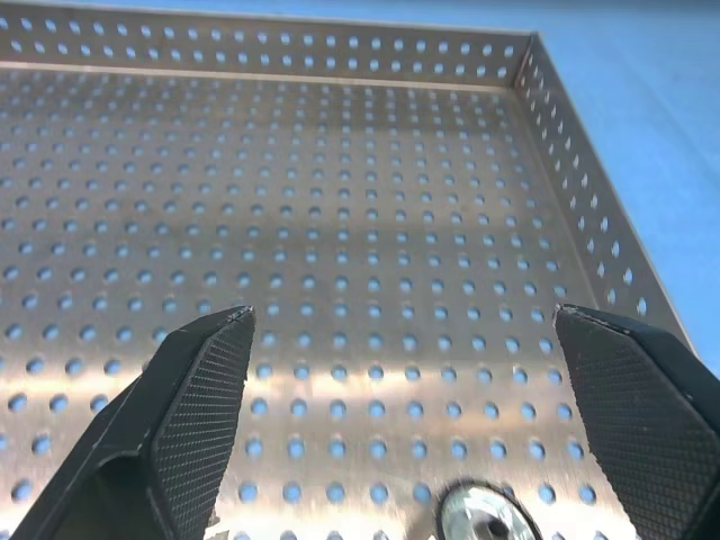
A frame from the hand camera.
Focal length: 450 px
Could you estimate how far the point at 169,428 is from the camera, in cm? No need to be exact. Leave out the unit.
6
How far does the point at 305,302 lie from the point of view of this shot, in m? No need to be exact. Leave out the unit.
0.22
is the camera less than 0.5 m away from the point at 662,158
Yep
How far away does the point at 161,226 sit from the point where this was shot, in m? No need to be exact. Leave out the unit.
0.24
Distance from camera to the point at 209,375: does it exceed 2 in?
Yep
